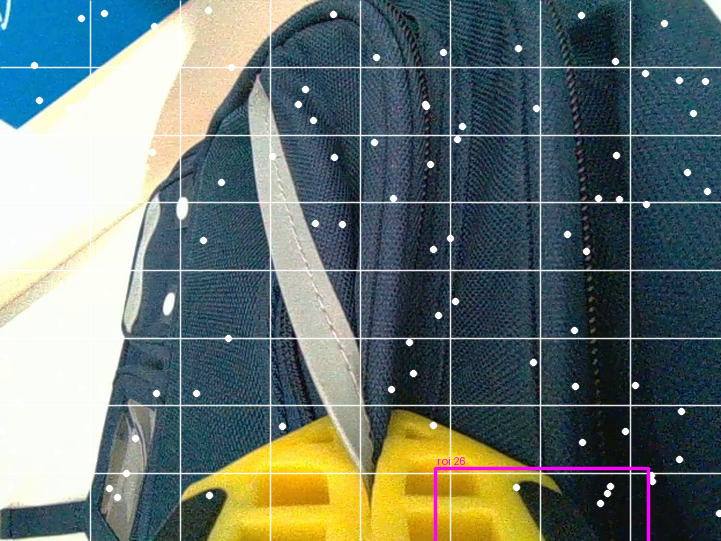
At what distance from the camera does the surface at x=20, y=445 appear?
43.3 cm
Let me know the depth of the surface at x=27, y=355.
46.7 cm
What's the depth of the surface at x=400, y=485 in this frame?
6.3 cm
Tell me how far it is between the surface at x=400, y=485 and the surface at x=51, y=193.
49.6 cm
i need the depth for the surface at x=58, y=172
42.7 cm
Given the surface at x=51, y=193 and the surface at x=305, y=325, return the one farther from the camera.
the surface at x=51, y=193
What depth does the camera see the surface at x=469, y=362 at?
8.6 cm
